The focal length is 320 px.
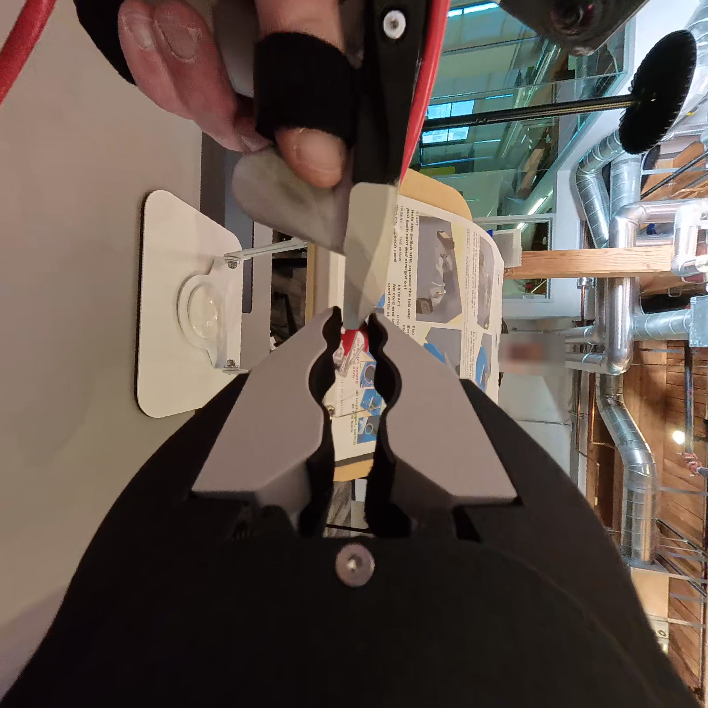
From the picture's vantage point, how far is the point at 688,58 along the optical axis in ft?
3.74

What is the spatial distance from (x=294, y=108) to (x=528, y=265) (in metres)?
2.77

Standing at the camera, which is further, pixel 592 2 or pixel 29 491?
pixel 29 491

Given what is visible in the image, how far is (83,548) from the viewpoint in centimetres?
25.6

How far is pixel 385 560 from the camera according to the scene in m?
0.05

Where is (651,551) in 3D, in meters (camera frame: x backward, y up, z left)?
(-2.615, -1.571, -2.373)

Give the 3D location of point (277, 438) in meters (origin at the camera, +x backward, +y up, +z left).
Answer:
(-0.076, -0.020, 0.018)

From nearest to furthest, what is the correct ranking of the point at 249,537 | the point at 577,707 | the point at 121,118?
the point at 577,707 → the point at 249,537 → the point at 121,118

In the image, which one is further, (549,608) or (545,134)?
(545,134)

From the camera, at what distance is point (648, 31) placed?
7.315ft

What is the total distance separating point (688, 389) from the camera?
7.593 ft

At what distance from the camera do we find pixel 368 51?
3.45 inches

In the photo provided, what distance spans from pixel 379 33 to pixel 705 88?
3.46 m

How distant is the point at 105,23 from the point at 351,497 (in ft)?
15.09

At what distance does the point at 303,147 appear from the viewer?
0.10m

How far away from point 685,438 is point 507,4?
3424 mm

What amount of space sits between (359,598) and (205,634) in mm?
21

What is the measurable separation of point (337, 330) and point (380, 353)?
0.095 ft

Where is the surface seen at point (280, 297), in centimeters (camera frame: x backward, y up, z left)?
(-216.5, 39.0, 50.8)

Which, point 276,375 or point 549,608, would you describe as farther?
point 276,375

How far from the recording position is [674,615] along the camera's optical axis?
3189mm

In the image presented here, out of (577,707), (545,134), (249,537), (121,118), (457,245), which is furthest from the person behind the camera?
(545,134)

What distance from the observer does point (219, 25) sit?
10.4 centimetres
